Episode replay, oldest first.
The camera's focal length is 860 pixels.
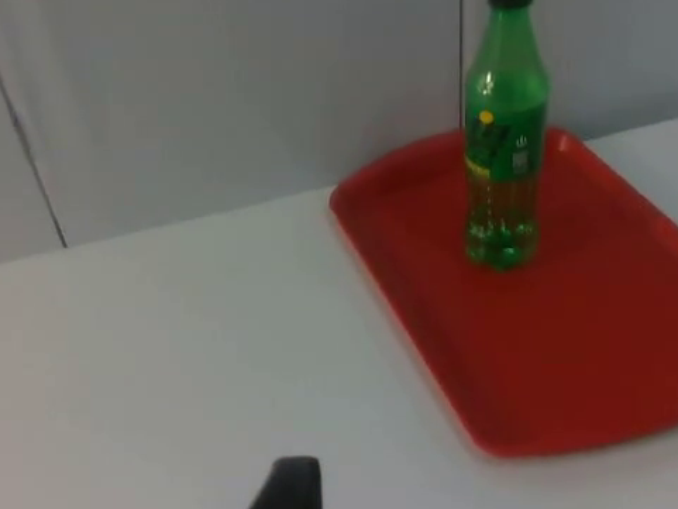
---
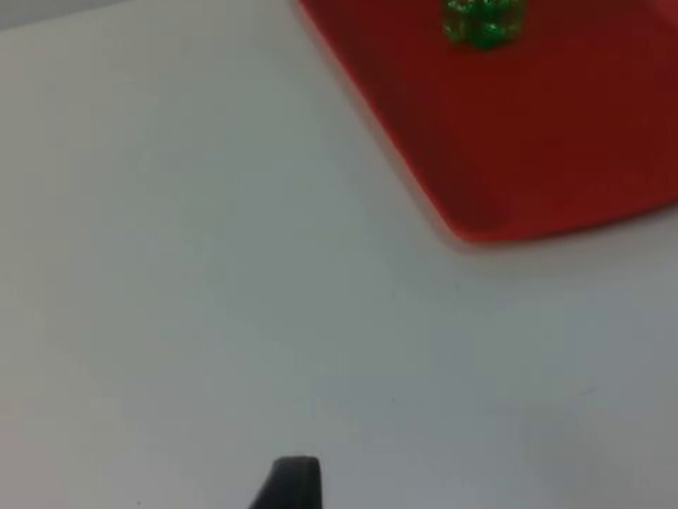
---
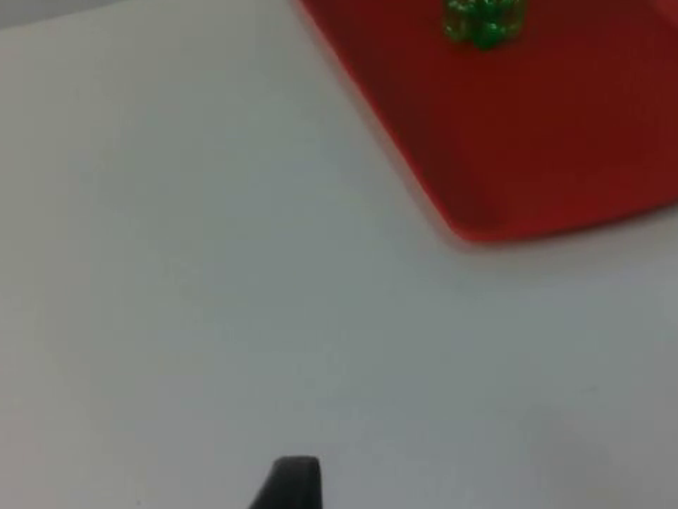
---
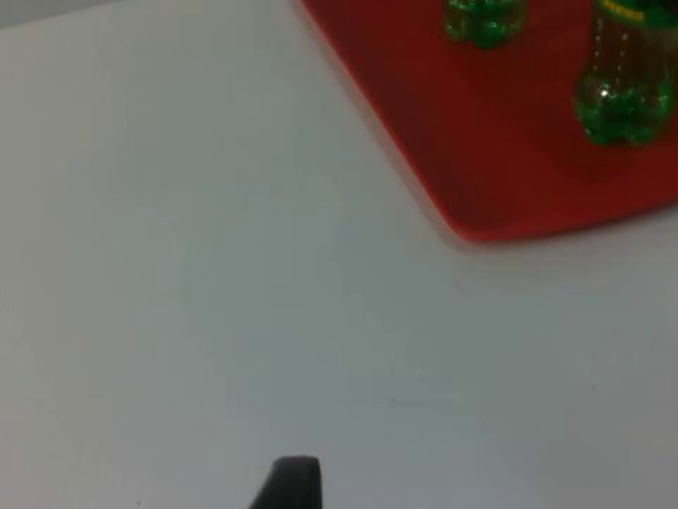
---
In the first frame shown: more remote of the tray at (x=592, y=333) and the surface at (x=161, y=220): The surface at (x=161, y=220).
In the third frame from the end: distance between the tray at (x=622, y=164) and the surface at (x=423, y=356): 0.196 m.
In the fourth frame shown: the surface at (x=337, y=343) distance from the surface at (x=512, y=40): 0.299 m.
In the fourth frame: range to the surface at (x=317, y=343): 0.488 m.
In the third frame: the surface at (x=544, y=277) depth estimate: 0.509 m.
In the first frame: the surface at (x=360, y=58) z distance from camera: 0.779 m.
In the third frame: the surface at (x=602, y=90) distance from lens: 0.611 m.
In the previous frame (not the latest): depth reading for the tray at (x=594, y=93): 0.609 m.
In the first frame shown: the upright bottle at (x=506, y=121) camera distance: 0.633 m.
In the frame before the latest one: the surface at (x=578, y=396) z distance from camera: 0.454 m.
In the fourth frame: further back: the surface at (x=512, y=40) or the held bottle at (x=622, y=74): The surface at (x=512, y=40).
